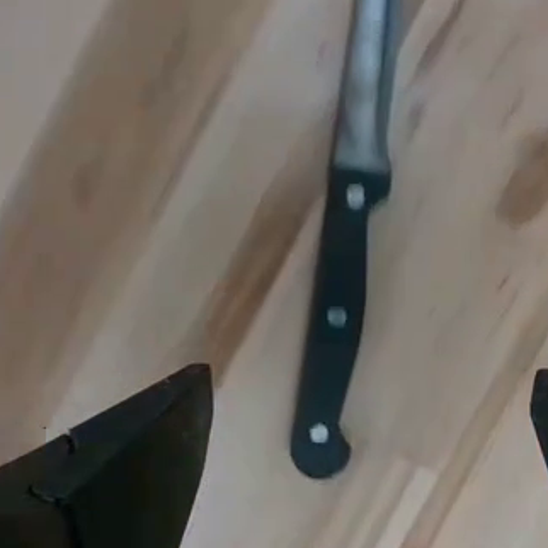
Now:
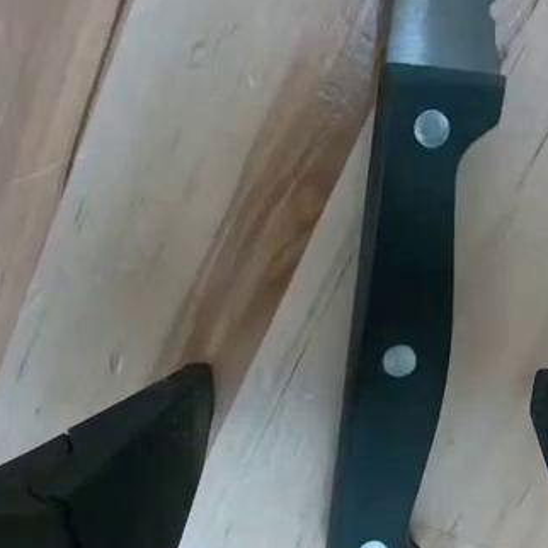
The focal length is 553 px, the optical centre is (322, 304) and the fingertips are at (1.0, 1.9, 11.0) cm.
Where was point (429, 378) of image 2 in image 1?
[352, 327]
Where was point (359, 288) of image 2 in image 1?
[314, 282]
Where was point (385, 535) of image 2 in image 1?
[326, 420]
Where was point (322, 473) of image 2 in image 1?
[289, 398]
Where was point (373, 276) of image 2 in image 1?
[322, 273]
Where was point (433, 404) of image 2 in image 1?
[353, 342]
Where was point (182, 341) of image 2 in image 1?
[205, 322]
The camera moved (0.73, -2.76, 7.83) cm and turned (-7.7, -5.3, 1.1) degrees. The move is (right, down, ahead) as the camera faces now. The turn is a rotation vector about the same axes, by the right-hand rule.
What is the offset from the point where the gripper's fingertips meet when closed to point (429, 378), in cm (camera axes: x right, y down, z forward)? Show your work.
In image 1: (352, 327)
Lens distortion: small
Corrected for the turn = (352, 327) rotated by (7.7, 5.3, -1.1) degrees = (404, 251)
Parallax in y = 251 − 378 = -127 px
Pixels from centre = 251 − 304 = -53 px
Depth = (focal length × move down − pixels from centre × move ahead) ÷ parallax = (553 × (-2.76) − (-53) × 7.83) ÷ (-127) = (-1526.28 − (-414.99)) ÷ (-127) = -1111.29 ÷ (-127) = 8.8 cm
Right of the camera = (x − centre x) × depth ÷ focal length = (429 − 322) × 8.8 ÷ 553 = 1.7 cm
Down from the camera = (y − centre y) × depth ÷ focal length = (378 − 304) × 8.8 ÷ 553 = 1.2 cm
Offset = (right, down, depth) − fingertips = (1.7, 1.2, 8.8) − (1.0, 1.9, 11.0) = (0.7, -0.7, -2.2) cm
Is that point where the fingertips would close? maybe
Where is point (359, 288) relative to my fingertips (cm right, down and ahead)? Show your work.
In image 1: (314, 282)
Lens distortion: small
Corrected for the turn = (314, 282) rotated by (7.7, 5.3, -1.1) degrees = (364, 206)
Parallax in y = 206 − 288 = -82 px
Pixels from centre = 206 − 304 = -98 px
Depth = (focal length × move down − pixels from centre × move ahead) ÷ parallax = (553 × (-2.76) − (-98) × 7.83) ÷ (-82) = (-1526.28 − (-767.34)) ÷ (-82) = -758.94 ÷ (-82) = 9.3 cm
Right of the camera = (x − centre x) × depth ÷ focal length = (359 − 322) × 9.3 ÷ 553 = 0.6 cm
Down from the camera = (y − centre y) × depth ÷ focal length = (288 − 304) × 9.3 ÷ 553 = -0.3 cm
Offset = (right, down, depth) − fingertips = (0.6, -0.3, 9.3) − (1.0, 1.9, 11.0) = (-0.4, -2.2, -1.7) cm
Is that point where the fingertips would close? no
